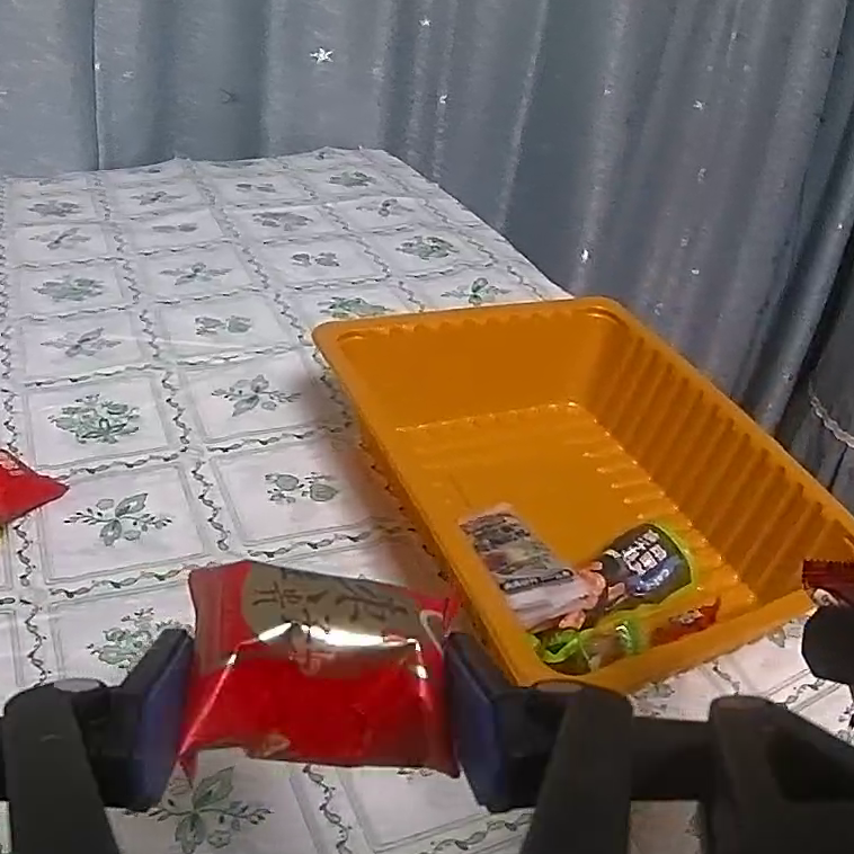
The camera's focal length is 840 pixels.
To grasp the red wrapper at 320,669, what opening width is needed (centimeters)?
4.1
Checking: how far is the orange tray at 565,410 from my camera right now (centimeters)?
54.5
